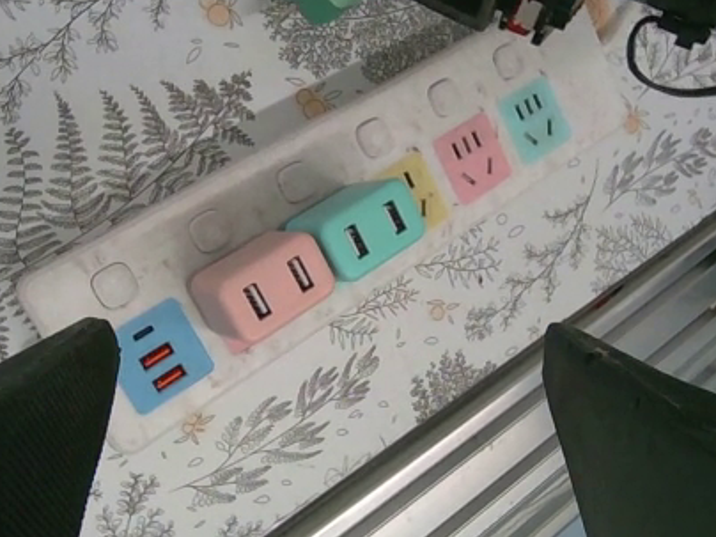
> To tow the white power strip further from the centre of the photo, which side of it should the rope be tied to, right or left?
left
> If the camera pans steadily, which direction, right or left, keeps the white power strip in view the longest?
left
